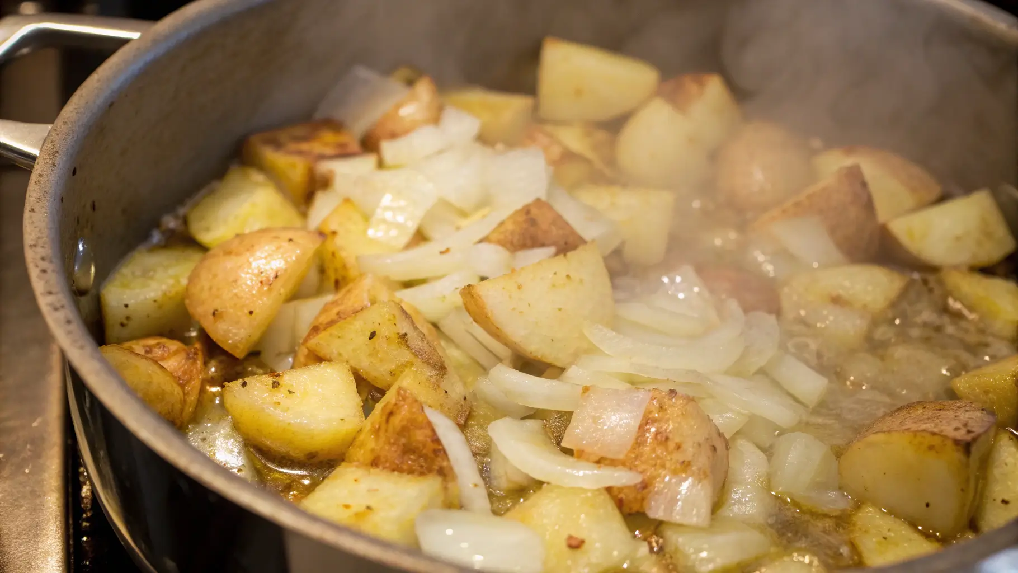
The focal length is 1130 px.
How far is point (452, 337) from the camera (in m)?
0.32
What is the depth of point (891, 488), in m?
0.28
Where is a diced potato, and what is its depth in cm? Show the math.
Location: (922, 463)
Endpoints: (841, 485), (991, 443)
Size in the image = sqrt((991 - 841)**2 + (485 - 443)**2) = 156 px
True size ~ 3.9 cm
Depth = focal length * true size / size in the image = 1130 * 3.9 / 156 = 28.2 cm
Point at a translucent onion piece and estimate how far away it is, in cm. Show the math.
Location: (551, 459)
Endpoints: (488, 431), (639, 482)
Size in the image = sqrt((639 - 488)**2 + (482 - 431)**2) = 159 px
True size ~ 3.9 cm
Depth = focal length * true size / size in the image = 1130 * 3.9 / 159 = 27.7 cm
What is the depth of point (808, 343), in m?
0.34
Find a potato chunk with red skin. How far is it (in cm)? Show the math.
Location: (669, 451)
Endpoints: (608, 492), (713, 424)
Size in the image = sqrt((713 - 608)**2 + (492 - 424)**2) = 125 px
True size ~ 3.0 cm
Depth = focal length * true size / size in the image = 1130 * 3.0 / 125 = 27.1 cm
